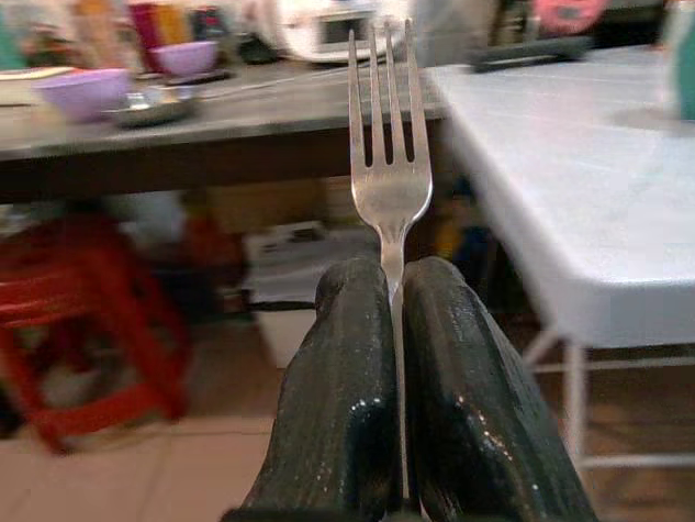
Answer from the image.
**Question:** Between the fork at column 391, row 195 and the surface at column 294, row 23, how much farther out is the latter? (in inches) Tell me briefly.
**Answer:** The gap is 32.1 in.

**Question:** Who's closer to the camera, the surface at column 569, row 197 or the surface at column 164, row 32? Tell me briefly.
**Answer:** The surface at column 569, row 197 is the nearer one.

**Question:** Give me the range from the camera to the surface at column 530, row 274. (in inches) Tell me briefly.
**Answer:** About 12.6 in from the camera.

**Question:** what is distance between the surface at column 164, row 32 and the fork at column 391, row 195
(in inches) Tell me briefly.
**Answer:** Close to 48.3 in.

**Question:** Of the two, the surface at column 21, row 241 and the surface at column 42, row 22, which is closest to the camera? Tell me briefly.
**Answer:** The closer one is the surface at column 21, row 241.

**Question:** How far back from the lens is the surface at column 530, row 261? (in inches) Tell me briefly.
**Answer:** Its depth is about 12.6 in.

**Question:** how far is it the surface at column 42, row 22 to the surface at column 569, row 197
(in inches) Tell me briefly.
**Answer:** Straight line: 55.1 in.

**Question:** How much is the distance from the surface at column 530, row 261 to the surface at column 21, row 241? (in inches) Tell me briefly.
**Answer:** The distance is about 41.8 in.

